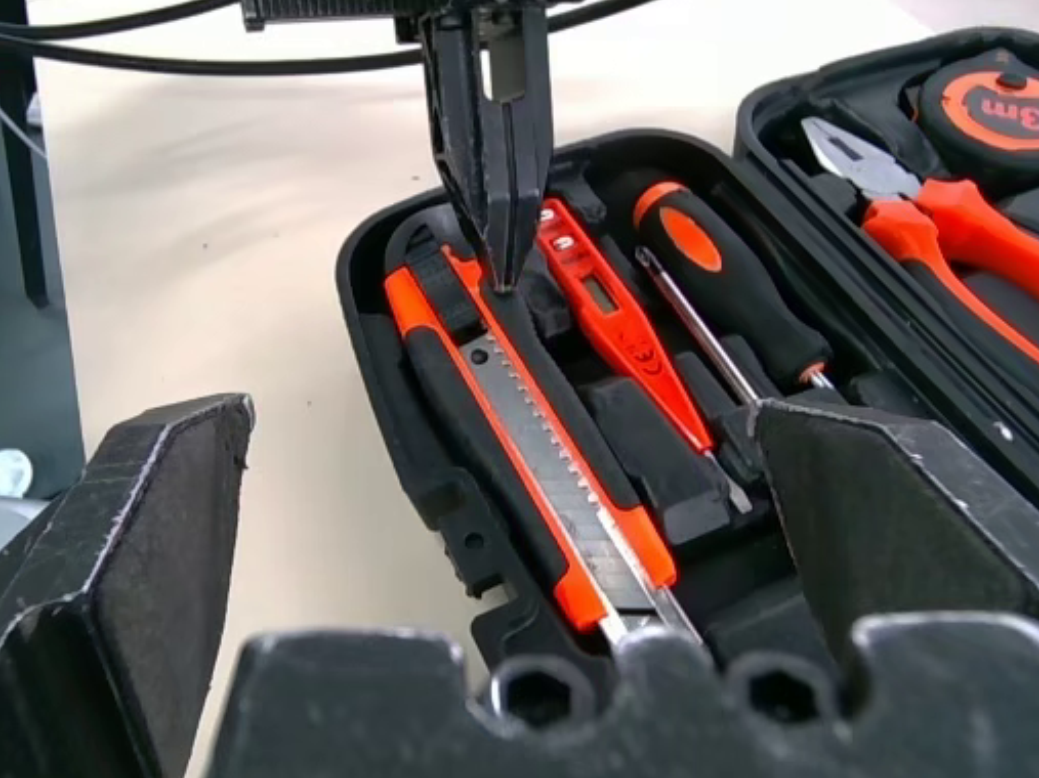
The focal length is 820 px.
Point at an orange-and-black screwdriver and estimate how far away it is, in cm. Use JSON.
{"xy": [726, 279], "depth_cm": 25.1}
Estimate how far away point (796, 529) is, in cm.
9.3
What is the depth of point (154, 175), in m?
0.337
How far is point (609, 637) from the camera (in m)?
0.188
